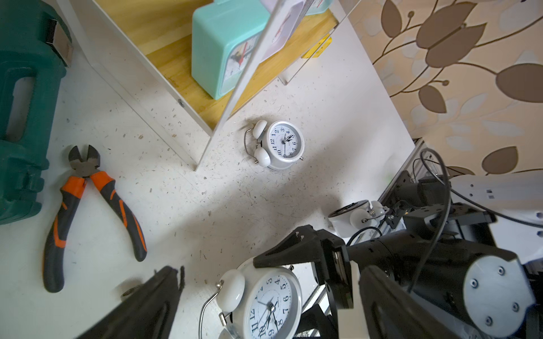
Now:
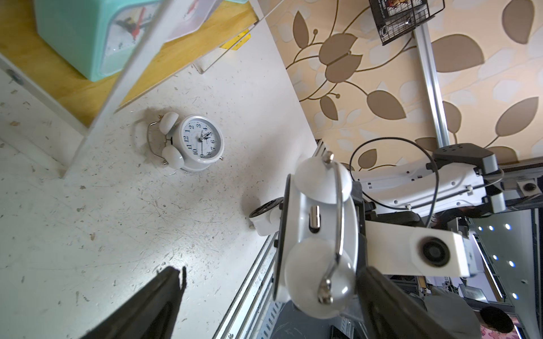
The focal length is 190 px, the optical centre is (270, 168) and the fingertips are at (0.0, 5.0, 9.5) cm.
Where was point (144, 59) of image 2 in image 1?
[246, 79]
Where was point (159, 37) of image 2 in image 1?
[256, 60]
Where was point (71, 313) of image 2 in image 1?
[196, 264]
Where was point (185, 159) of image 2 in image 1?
[272, 158]
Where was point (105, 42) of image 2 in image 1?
[224, 72]
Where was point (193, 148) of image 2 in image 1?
[277, 149]
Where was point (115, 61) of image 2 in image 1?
[228, 83]
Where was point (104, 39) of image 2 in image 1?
[224, 70]
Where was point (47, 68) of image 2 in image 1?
[194, 95]
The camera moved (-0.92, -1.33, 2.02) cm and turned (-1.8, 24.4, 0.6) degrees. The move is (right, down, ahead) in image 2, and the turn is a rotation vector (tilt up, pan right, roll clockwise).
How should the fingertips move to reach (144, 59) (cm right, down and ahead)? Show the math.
Match in image 1: (246, 79)
Lens distortion: small
Corrected for the turn = (246, 79) rotated by (1.8, -24.4, -0.6) degrees = (151, 57)
Shift in x = 151 − 144 = 7 px, too small to triangulate
Estimated depth ≈ 8.2 cm
Right of the camera ≈ -5.5 cm
Down from the camera ≈ -4.4 cm
From the fingertips = (right, down, depth) − fingertips = (-5.5, -4.4, 8.2) − (0.0, 5.0, 9.5) = (-5.5, -9.4, -1.3) cm
If I closed now, would that point be between the fingertips? no
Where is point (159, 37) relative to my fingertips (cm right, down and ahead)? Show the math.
Match in image 1: (256, 60)
Lens distortion: small
Corrected for the turn = (256, 60) rotated by (1.8, -24.4, -0.6) degrees = (164, 37)
Shift in x = 164 − 159 = 5 px, too small to triangulate
Estimated depth ≈ 7.6 cm
Right of the camera ≈ -4.5 cm
Down from the camera ≈ -5.0 cm
From the fingertips = (right, down, depth) − fingertips = (-4.5, -5.0, 7.6) − (0.0, 5.0, 9.5) = (-4.5, -10.0, -1.9) cm
If I closed now, would that point be between the fingertips? no
